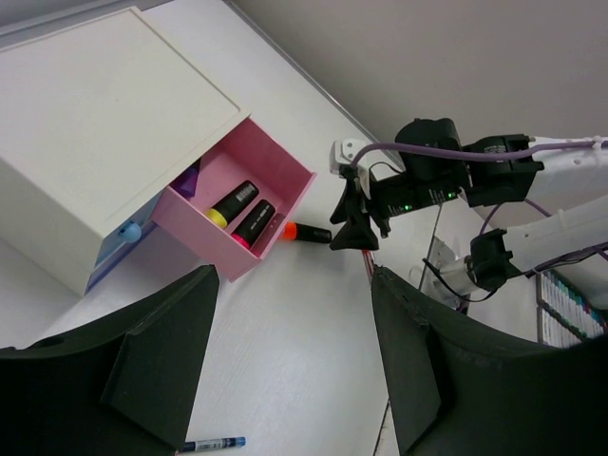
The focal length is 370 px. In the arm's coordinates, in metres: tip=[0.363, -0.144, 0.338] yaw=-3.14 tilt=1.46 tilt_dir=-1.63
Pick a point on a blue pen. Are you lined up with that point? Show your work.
Blue pen: pixel (233, 442)
Going straight down, the gripper lands at: (150, 397)
Error right in the picture ≈ 0.099 m
Error up in the picture ≈ -0.040 m
Picture right, in the arm's axes = (cos(yaw), sin(yaw)) = (cos(-3.14), sin(-3.14)) = (-1.000, -0.002)
Picture up, in the arm's axes = (-sin(yaw), cos(yaw)) = (0.002, -1.000)
Move = error right * picture right + error up * picture up = 0.099 * (-1.000, -0.002) + (-0.040) * (0.002, -1.000) = (-0.099, 0.040) m
New position = tip + move = (0.363, -0.144) + (-0.099, 0.040) = (0.264, -0.104) m
Distance to move = sqrt((-0.099)^2 + 0.040^2) = 0.107 m
Lined up (within 0.02 m)? 0.107 >= 0.02, so no
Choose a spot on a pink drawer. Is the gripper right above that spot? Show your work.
Pink drawer: pixel (248, 154)
Going straight down, the gripper lands at: (150, 397)
Error right in the picture ≈ 0.043 m
Error up in the picture ≈ 0.274 m
Picture right, in the arm's axes = (cos(yaw), sin(yaw)) = (cos(-3.14), sin(-3.14)) = (-1.000, -0.002)
Picture up, in the arm's axes = (-sin(yaw), cos(yaw)) = (0.002, -1.000)
Move = error right * picture right + error up * picture up = 0.043 * (-1.000, -0.002) + 0.274 * (0.002, -1.000) = (-0.042, -0.274) m
New position = tip + move = (0.363, -0.144) + (-0.042, -0.274) = (0.321, -0.418) m
Distance to move = sqrt((-0.042)^2 + (-0.274)^2) = 0.277 m
Lined up (within 0.02 m)? 0.277 >= 0.02, so no
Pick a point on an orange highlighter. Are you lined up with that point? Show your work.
Orange highlighter: pixel (296, 232)
Going straight down, the gripper lands at: (150, 397)
Error right in the picture ≈ 0.164 m
Error up in the picture ≈ 0.248 m
Picture right, in the arm's axes = (cos(yaw), sin(yaw)) = (cos(-3.14), sin(-3.14)) = (-1.000, -0.002)
Picture up, in the arm's axes = (-sin(yaw), cos(yaw)) = (0.002, -1.000)
Move = error right * picture right + error up * picture up = 0.164 * (-1.000, -0.002) + 0.248 * (0.002, -1.000) = (-0.164, -0.248) m
New position = tip + move = (0.363, -0.144) + (-0.164, -0.248) = (0.199, -0.392) m
Distance to move = sqrt((-0.164)^2 + (-0.248)^2) = 0.297 m
Lined up (within 0.02 m)? 0.297 >= 0.02, so no
